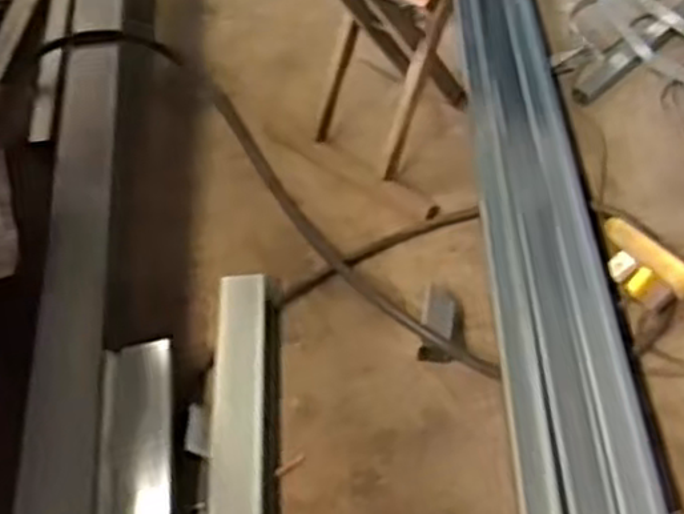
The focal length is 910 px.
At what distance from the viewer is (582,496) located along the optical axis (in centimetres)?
103.9

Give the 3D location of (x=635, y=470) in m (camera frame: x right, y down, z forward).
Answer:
(0.336, 0.245, 1.027)

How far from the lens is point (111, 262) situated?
132.0 centimetres

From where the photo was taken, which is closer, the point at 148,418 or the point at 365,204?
the point at 148,418

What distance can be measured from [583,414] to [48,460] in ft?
2.00

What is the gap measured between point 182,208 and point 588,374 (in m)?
0.68

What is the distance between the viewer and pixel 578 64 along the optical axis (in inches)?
64.57

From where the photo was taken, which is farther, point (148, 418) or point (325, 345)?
point (325, 345)

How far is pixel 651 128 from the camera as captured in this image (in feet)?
4.84

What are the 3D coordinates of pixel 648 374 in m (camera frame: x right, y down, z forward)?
(0.413, 0.160, 1.198)

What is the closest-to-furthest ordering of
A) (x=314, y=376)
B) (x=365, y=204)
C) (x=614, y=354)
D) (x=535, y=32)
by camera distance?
(x=614, y=354) < (x=314, y=376) < (x=365, y=204) < (x=535, y=32)

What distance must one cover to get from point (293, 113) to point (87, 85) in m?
0.33

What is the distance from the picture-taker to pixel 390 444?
3.846 ft

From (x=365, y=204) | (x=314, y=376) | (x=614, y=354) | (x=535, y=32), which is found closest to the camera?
(x=614, y=354)

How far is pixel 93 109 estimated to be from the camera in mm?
1501

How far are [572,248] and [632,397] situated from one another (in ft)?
0.82

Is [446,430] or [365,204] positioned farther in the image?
[365,204]

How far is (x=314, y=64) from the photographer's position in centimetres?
169.1

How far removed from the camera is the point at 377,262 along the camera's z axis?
1351 mm

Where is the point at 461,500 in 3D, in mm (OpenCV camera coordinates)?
(144, 287, 1100)

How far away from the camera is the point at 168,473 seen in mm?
1110

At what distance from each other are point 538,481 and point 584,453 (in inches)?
2.51

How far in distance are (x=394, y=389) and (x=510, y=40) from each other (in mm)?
708
